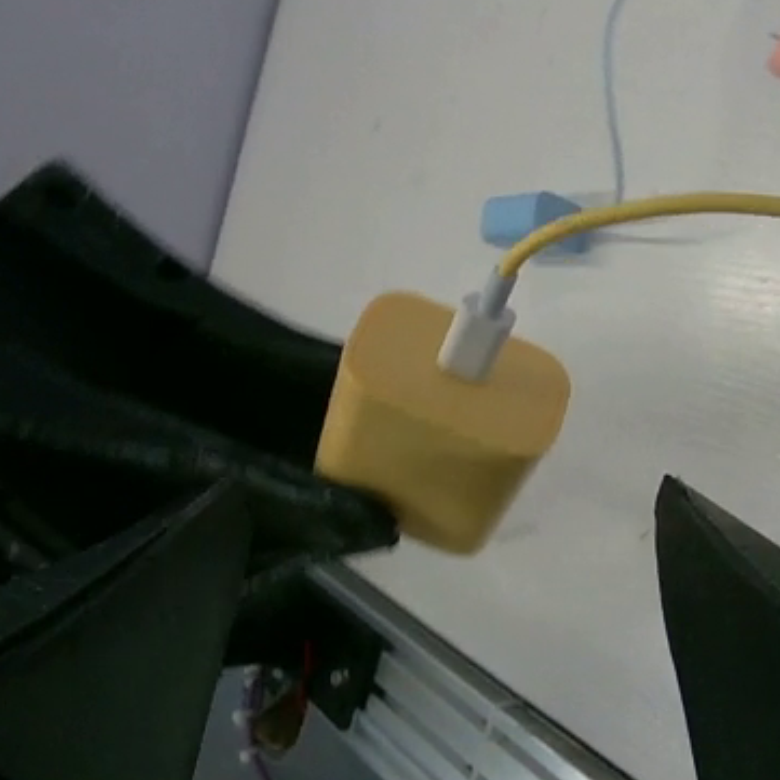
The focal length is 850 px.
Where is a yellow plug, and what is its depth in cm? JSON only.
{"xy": [448, 446], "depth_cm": 15.6}
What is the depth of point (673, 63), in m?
0.453
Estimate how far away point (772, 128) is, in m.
0.404
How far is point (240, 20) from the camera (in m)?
0.794
